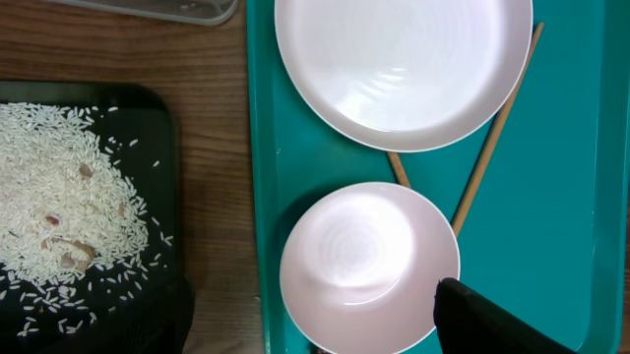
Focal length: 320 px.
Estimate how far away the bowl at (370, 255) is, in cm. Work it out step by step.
Actual size ≈ 12.6 cm
Opposite edges: (281, 267), (459, 267)
Size in pixels = 459 − 281 = 178 px
Distance from the camera = focal length × actual size / size in pixels = 320 × 12.6 / 178 = 22.7 cm
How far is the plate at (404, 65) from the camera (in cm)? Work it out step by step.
Actual size ≈ 17.1 cm
Opposite edges: (289, 76), (519, 76)
Size in pixels = 519 − 289 = 230 px
Distance from the camera = focal length × actual size / size in pixels = 320 × 17.1 / 230 = 23.8 cm
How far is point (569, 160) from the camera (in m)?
0.271
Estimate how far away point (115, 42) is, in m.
0.223
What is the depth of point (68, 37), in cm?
21.9
